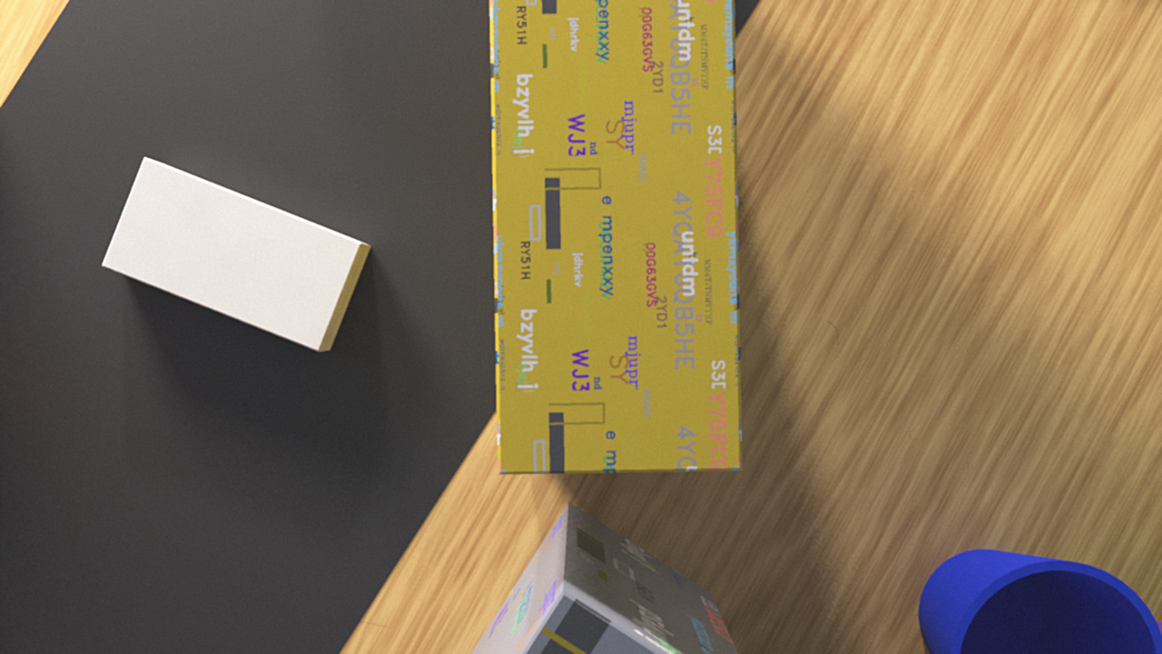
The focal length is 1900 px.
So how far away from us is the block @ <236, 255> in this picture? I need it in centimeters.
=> 65.5 centimeters
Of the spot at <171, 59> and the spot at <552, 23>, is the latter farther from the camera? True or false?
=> false
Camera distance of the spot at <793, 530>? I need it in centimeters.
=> 68.6 centimeters
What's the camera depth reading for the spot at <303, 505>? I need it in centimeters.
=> 68.6 centimeters
